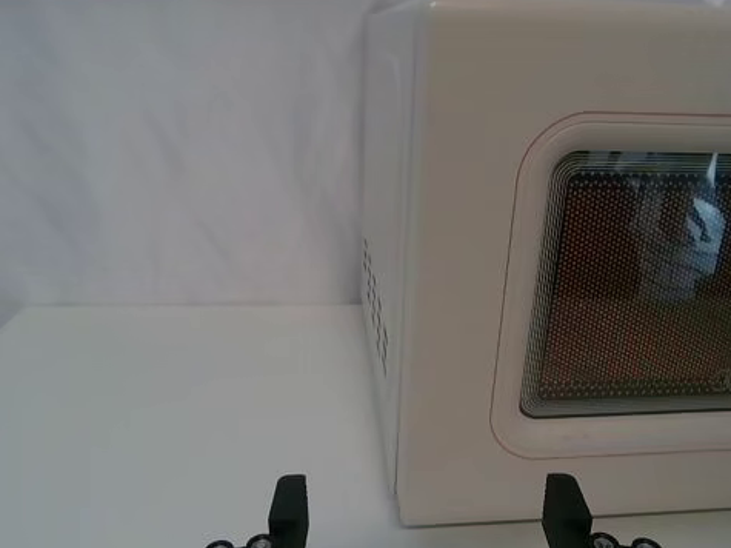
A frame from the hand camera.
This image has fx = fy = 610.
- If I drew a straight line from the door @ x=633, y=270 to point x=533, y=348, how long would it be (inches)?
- 2.1 inches
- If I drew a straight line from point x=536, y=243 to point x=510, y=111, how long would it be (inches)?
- 2.2 inches
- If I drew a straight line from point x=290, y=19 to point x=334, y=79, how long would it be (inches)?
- 2.2 inches
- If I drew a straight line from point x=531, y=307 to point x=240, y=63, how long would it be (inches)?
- 13.7 inches
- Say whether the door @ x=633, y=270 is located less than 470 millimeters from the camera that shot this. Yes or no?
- yes
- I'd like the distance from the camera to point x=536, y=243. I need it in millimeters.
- 245 millimeters
